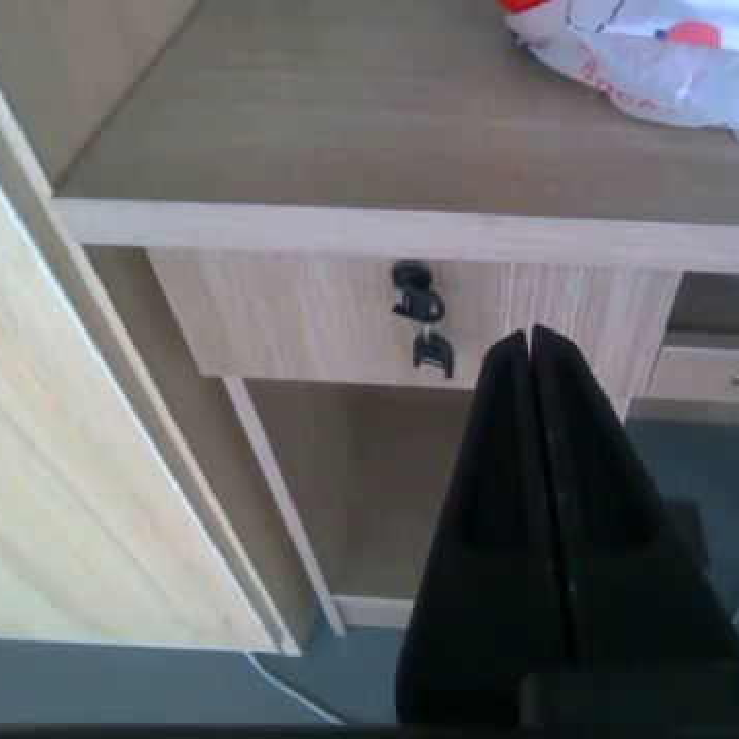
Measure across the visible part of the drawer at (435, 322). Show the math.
True size ≈ 29.1 cm
Edges: (174, 311), (662, 333)
Size in pixels = √((662 − 174)² + (333 − 311)²) = 488 px
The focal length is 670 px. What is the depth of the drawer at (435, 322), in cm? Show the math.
Depth = focal length × true size / size in pixels = 670 × 29.1 / 488 = 40.0 cm
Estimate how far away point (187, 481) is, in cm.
52.7
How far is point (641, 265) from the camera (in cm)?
33.9
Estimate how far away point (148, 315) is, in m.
0.422
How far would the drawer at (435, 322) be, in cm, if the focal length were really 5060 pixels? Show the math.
Depth = focal length × true size / size in pixels = 5060 × 29.1 / 488 = 301.7 cm
